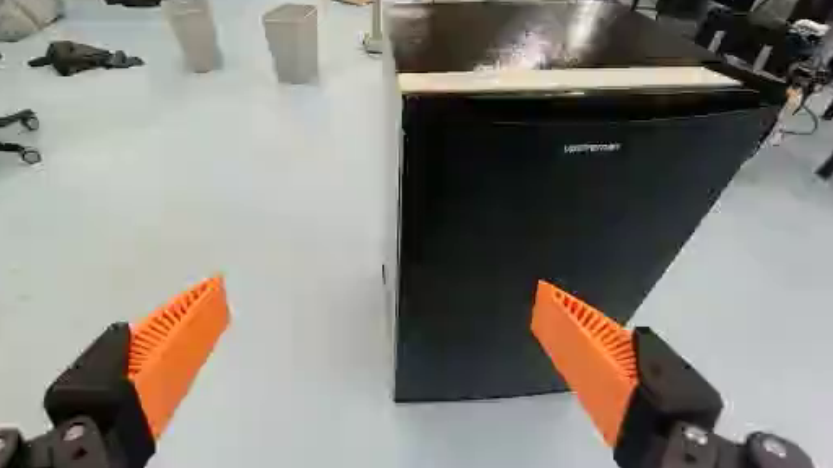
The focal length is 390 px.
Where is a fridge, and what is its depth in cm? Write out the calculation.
Pixel: (549, 252)
Edges: (391, 201), (715, 201)
Size in the image = 715 − 391 = 324 px
Real size ≈ 47.2 cm
Depth = focal length × real size ÷ size in the image = 390 × 47.2 ÷ 324 = 56.8 cm
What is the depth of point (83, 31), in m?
3.21
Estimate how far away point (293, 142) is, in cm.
180.1
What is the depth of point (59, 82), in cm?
240.9
